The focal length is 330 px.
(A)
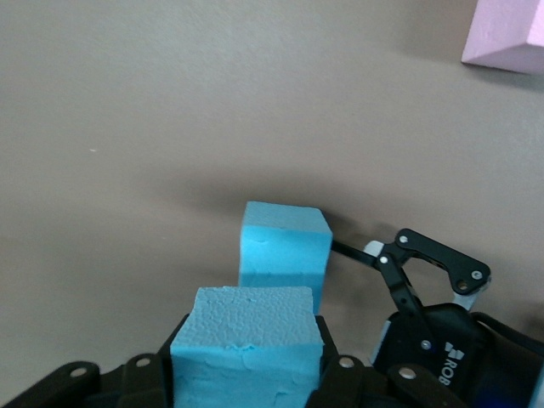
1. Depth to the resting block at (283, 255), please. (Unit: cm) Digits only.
21.4
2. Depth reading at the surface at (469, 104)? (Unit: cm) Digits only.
25.2
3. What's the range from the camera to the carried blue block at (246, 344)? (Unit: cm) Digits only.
11.8
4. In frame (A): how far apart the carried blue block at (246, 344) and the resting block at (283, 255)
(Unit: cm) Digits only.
10.0
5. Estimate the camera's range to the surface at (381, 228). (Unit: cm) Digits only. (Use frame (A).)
27.9
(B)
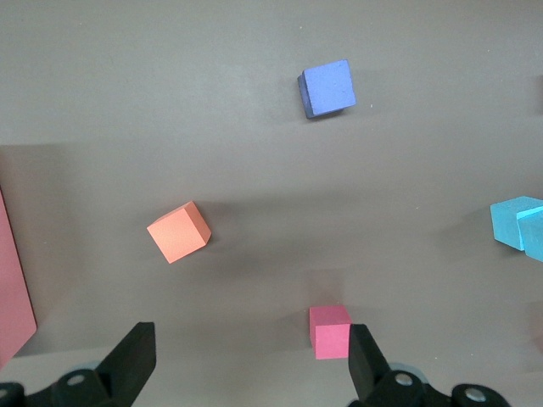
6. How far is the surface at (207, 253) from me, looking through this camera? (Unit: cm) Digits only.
52.5
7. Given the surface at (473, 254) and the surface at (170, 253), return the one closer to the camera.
surface at (170, 253)
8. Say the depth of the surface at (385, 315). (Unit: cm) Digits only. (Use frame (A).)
30.3
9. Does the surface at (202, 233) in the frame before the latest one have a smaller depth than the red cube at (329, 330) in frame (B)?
yes
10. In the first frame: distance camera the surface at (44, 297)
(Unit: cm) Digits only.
28.8
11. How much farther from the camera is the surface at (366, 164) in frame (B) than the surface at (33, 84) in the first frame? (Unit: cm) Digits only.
27.2
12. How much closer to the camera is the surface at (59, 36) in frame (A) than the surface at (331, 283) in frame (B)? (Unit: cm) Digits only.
31.8
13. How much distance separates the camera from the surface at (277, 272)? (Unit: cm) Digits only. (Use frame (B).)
53.9
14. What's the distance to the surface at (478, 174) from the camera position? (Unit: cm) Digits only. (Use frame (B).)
52.5
